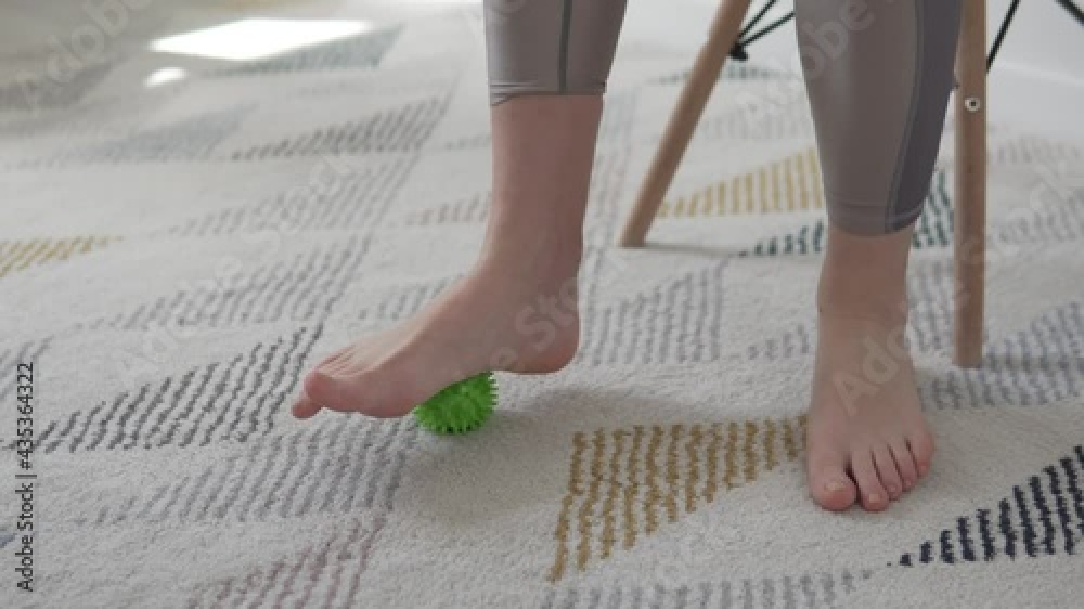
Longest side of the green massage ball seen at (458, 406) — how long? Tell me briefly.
Around 0.2ft, longest side.
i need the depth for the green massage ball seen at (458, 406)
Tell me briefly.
5.5ft from the camera.
